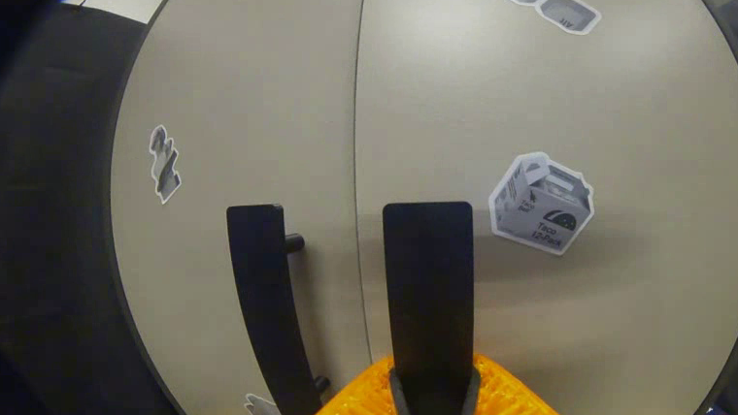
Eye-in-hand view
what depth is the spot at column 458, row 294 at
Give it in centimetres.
It's 9.9 cm away.

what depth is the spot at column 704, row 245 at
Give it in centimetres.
It's 9.1 cm away.

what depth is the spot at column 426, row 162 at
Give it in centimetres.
It's 13.7 cm away.

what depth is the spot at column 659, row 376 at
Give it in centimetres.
It's 9.6 cm away.

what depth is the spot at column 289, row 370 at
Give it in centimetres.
It's 11.4 cm away.

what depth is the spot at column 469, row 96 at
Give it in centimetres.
It's 13.0 cm away.

